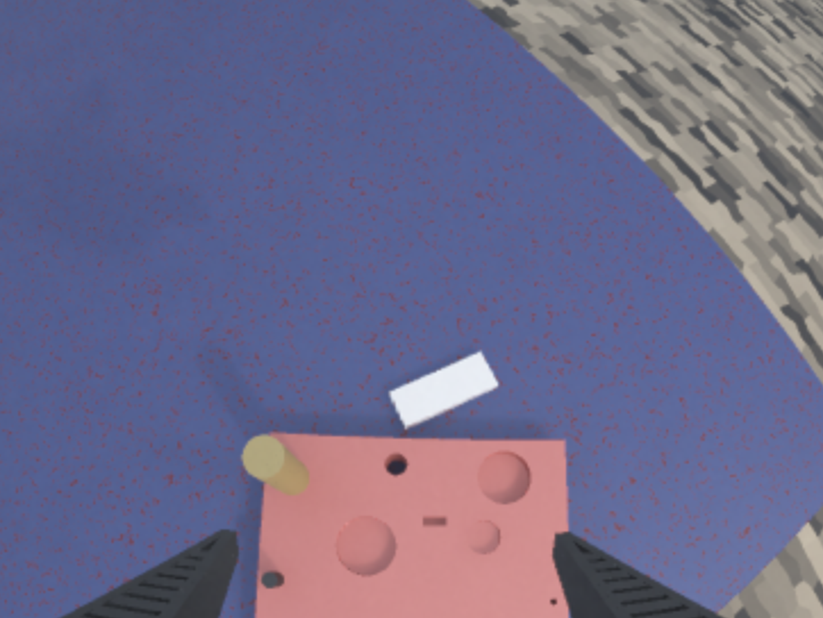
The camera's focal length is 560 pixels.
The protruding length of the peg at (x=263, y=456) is 66 mm.
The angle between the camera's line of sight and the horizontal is 64°.
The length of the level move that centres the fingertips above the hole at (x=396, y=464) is 55 mm.
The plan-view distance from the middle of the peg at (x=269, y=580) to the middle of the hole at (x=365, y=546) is 56 mm.
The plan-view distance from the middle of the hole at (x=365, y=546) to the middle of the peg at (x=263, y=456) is 59 mm.
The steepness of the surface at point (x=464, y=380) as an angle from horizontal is 0°.
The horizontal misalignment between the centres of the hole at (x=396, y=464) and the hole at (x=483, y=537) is 67 mm.
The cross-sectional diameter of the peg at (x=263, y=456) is 21 mm.
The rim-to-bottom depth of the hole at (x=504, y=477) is 9 mm.
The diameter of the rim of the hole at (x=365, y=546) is 35 mm.
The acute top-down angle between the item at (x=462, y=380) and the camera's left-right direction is 25°.
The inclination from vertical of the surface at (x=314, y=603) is 90°.
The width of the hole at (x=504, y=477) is 32 mm.
